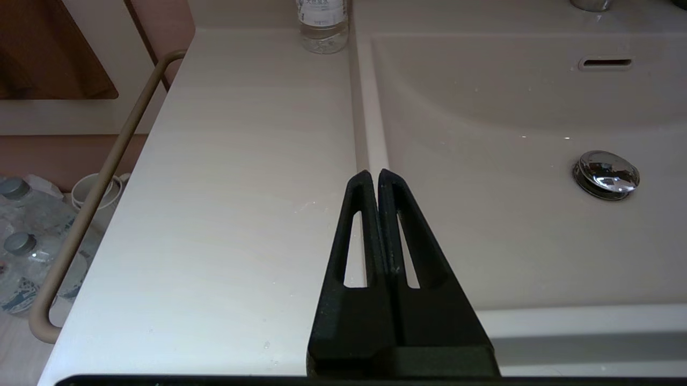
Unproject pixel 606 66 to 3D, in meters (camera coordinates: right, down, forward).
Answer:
(0.325, -0.164, 0.419)

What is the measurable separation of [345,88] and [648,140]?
0.409 m

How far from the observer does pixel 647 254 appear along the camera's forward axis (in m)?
0.361

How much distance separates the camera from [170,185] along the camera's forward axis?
12.62 inches

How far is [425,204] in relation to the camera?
0.376m

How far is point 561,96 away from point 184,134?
1.522 feet

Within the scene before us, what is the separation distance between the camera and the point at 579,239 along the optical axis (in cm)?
37.1

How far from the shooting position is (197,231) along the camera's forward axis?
29.1 centimetres

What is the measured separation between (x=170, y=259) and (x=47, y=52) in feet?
1.501

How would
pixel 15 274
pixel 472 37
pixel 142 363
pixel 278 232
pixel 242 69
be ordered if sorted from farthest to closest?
pixel 15 274 > pixel 242 69 > pixel 472 37 > pixel 278 232 > pixel 142 363

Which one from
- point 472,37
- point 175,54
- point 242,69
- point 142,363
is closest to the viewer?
point 142,363

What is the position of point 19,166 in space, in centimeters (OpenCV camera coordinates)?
(-75.5, -7.4, 79.3)

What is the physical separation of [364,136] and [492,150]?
0.228m

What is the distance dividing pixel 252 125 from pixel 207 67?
137 mm

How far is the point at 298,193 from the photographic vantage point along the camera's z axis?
32.2cm

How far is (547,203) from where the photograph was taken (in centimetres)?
40.0

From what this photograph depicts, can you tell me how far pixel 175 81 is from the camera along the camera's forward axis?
0.423 meters

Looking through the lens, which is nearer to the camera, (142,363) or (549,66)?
(142,363)

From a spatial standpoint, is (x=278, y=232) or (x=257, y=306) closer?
(x=257, y=306)

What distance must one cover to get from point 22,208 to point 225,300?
593 mm

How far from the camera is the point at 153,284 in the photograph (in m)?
0.261

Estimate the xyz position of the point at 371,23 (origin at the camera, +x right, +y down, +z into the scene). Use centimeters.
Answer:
(3.4, -21.4, 41.8)

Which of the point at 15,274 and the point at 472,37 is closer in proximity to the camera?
the point at 472,37
